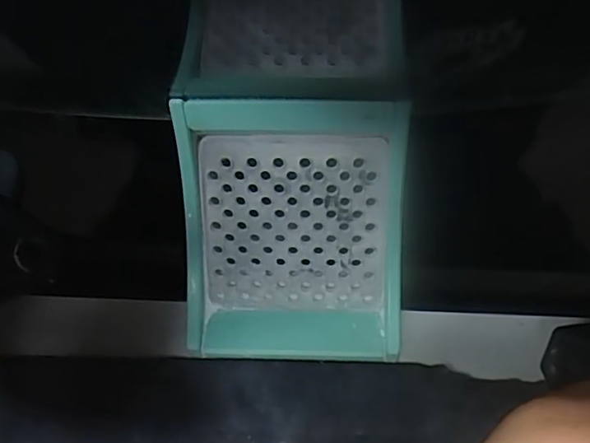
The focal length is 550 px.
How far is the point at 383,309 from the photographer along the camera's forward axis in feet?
0.647

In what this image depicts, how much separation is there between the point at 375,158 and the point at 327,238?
0.033 metres

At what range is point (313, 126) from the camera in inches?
6.92

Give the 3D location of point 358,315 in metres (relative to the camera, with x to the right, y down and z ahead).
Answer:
(0.023, 0.034, 0.197)

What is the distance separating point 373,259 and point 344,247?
0.011 metres

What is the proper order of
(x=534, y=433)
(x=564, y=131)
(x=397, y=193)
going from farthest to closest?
(x=564, y=131), (x=397, y=193), (x=534, y=433)

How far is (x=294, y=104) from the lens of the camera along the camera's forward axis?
173 millimetres

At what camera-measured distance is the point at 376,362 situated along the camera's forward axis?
0.191 m

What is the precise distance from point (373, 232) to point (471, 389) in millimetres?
63

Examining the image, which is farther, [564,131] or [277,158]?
[564,131]

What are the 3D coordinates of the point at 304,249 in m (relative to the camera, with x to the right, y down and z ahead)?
(0.003, 0.010, 0.195)

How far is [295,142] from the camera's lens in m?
0.183

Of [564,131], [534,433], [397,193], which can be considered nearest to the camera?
[534,433]

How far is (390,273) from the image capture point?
190 millimetres

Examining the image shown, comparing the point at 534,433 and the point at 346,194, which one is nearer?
the point at 534,433

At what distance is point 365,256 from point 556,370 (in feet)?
0.225

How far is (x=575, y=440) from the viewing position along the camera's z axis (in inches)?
3.09

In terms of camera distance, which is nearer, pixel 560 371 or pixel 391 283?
pixel 560 371

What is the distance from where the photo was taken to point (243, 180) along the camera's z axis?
7.40 inches

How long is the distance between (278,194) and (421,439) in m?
0.093

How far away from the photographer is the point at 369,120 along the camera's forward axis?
0.170 m

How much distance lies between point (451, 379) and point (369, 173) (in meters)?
0.076

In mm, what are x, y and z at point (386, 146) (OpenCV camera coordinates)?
(30, -25, 181)
